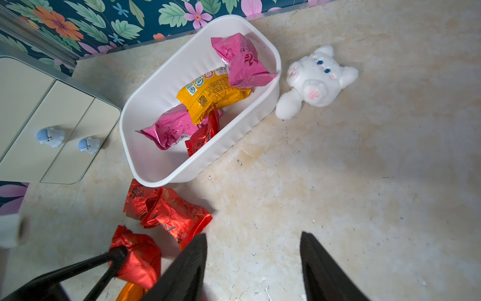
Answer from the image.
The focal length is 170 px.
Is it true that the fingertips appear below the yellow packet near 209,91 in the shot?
yep
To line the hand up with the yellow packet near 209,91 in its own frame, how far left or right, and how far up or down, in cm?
left 5.3 centimetres, up 4.8 centimetres
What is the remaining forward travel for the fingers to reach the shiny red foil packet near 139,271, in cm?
5.4 centimetres
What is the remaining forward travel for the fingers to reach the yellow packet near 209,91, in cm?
18.1 centimetres
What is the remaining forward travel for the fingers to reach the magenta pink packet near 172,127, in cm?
18.7 centimetres
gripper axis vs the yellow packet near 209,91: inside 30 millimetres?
nope
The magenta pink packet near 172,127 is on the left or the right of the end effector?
left
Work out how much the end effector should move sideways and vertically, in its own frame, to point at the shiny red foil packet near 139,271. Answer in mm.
left 128 millimetres, down 125 millimetres
